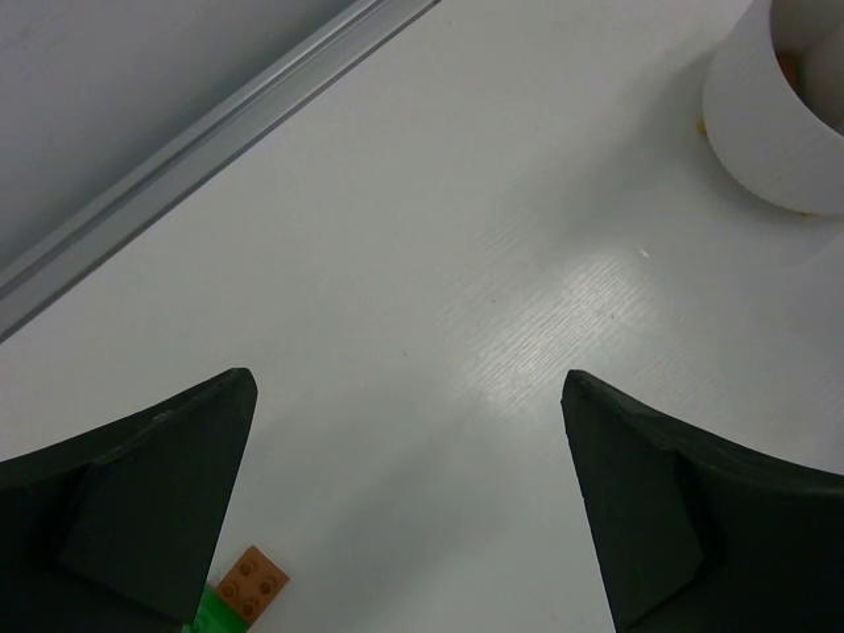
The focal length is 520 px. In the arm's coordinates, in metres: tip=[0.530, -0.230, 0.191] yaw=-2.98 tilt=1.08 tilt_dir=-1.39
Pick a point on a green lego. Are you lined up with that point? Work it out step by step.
Green lego: pixel (212, 612)
Spot straight below the gripper: (428, 405)
Gap right in the image ≈ -0.125 m
Gap up in the image ≈ -0.118 m
Image right, in the arm's axes = (cos(yaw), sin(yaw)) = (cos(-2.98), sin(-2.98)) = (-0.987, -0.161)
Image up, in the arm's axes = (-sin(yaw), cos(yaw)) = (0.161, -0.987)
Move = gap right * image right + gap up * image up = -0.125 * (-0.987, -0.161) + (-0.118) * (0.161, -0.987) = (0.104, 0.137) m
New position = tip + move = (0.530, -0.230) + (0.104, 0.137) = (0.634, -0.093) m
Distance to move = sqrt(0.104^2 + 0.137^2) = 0.172 m
Lined up (within 0.02 m)? 0.172 >= 0.02, so no
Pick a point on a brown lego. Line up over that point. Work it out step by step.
Brown lego: pixel (253, 583)
Spot straight below the gripper: (428, 405)
Gap right in the image ≈ -0.106 m
Gap up in the image ≈ -0.106 m
Image right, in the arm's axes = (cos(yaw), sin(yaw)) = (cos(-2.98), sin(-2.98)) = (-0.987, -0.161)
Image up, in the arm's axes = (-sin(yaw), cos(yaw)) = (0.161, -0.987)
Move = gap right * image right + gap up * image up = -0.106 * (-0.987, -0.161) + (-0.106) * (0.161, -0.987) = (0.088, 0.122) m
New position = tip + move = (0.530, -0.230) + (0.088, 0.122) = (0.618, -0.108) m
Distance to move = sqrt(0.088^2 + 0.122^2) = 0.150 m
Lined up to begin with (within 0.02 m)? 0.150 >= 0.02, so no
